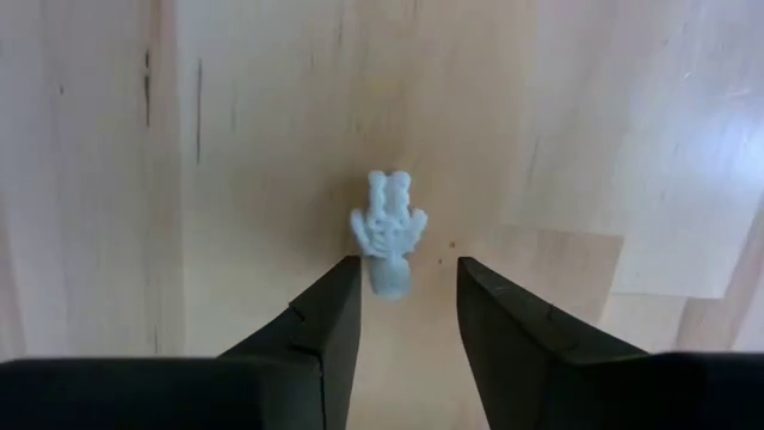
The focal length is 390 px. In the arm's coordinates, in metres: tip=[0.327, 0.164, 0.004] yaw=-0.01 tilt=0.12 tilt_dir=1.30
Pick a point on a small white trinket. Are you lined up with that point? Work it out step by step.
Small white trinket: pixel (387, 234)
Spot straight below the gripper: (416, 279)
Error right in the image ≈ -0.008 m
Error up in the image ≈ 0.013 m
Image right, in the arm's axes = (cos(yaw), sin(yaw)) = (cos(-0.01), sin(-0.01)) = (1.000, -0.010)
Image up, in the arm's axes = (-sin(yaw), cos(yaw)) = (0.010, 1.000)
Move = error right × image right + error up × image up = -0.008 × (1.000, -0.010) + 0.013 × (0.010, 1.000) = (-0.008, 0.013) m
Goal = tip + move = (0.327, 0.164) + (-0.008, 0.013) = (0.319, 0.177) m
Distance to move = √((-0.008)² + 0.013²) = 0.015 m
Lined up (within 0.02 m)? 0.015 < 0.02, so yes
